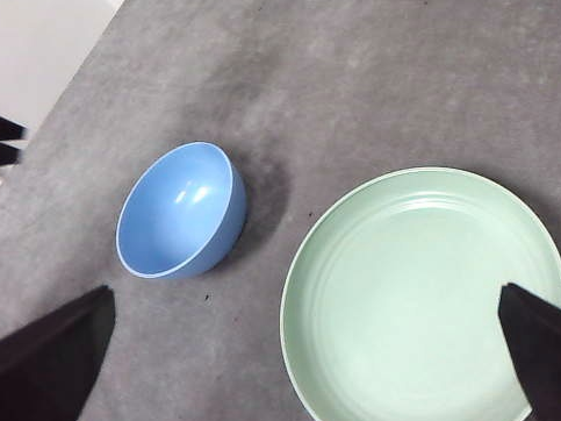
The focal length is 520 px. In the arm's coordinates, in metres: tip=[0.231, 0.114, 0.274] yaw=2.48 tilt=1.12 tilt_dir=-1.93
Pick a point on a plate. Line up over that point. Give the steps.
Plate: pixel (425, 305)
Where the gripper would land: below the image
Gap right in the image ≈ -0.050 m
Gap up in the image ≈ 0.100 m
Image right, in the arm's axes = (cos(yaw), sin(yaw)) = (cos(2.48), sin(2.48)) = (-0.789, 0.614)
Image up, in the arm's axes = (-sin(yaw), cos(yaw)) = (-0.614, -0.789)
Move = gap right * image right + gap up * image up = -0.050 * (-0.789, 0.614) + 0.100 * (-0.614, -0.789) = (-0.022, -0.110) m
New position = tip + move = (0.231, 0.114) + (-0.022, -0.110) = (0.209, 0.004) m
Distance to move = sqrt((-0.022)^2 + (-0.110)^2) = 0.112 m
Lined up to begin with (within 0.02 m)? 0.112 >= 0.02, so no
